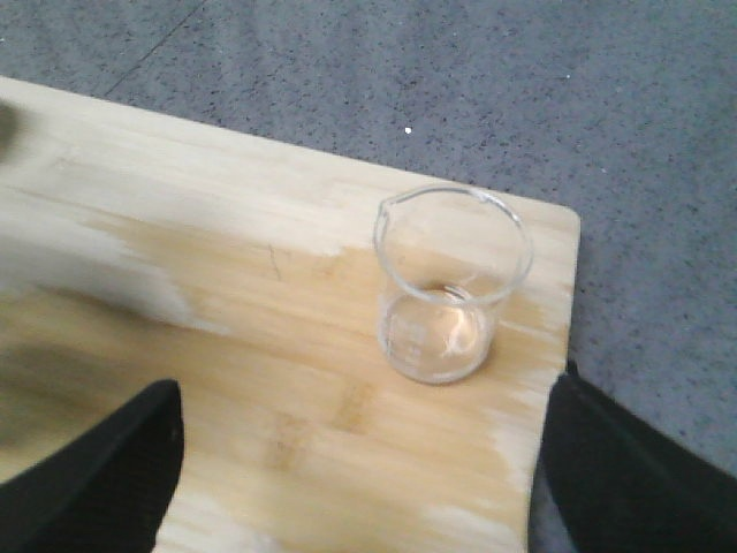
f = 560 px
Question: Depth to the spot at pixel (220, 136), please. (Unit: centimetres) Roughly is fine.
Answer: The spot at pixel (220, 136) sits about 29 centimetres away.

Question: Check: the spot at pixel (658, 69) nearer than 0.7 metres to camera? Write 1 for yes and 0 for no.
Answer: 1

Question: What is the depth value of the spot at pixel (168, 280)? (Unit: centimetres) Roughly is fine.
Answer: The spot at pixel (168, 280) sits about 23 centimetres away.

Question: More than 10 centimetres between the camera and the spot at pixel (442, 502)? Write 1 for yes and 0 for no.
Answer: 1

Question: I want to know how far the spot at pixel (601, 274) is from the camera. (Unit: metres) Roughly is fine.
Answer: Roughly 0.27 metres.

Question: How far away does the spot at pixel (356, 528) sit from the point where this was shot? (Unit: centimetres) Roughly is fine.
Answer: Estimated at 18 centimetres.

